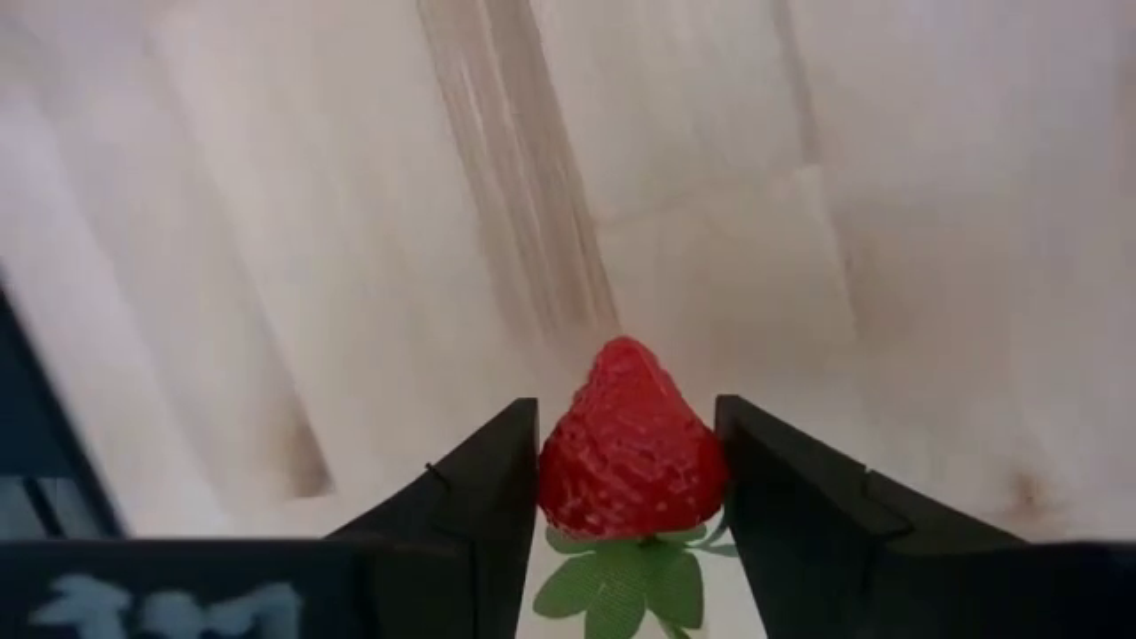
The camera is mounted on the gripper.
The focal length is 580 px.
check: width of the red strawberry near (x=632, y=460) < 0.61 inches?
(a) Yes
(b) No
b
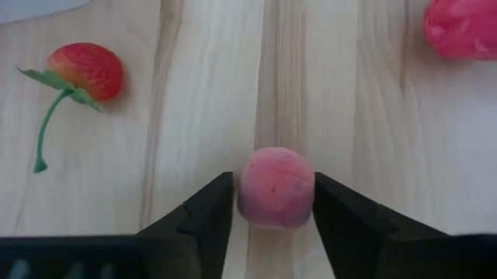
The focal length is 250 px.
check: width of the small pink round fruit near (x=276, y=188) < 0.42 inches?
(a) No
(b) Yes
a
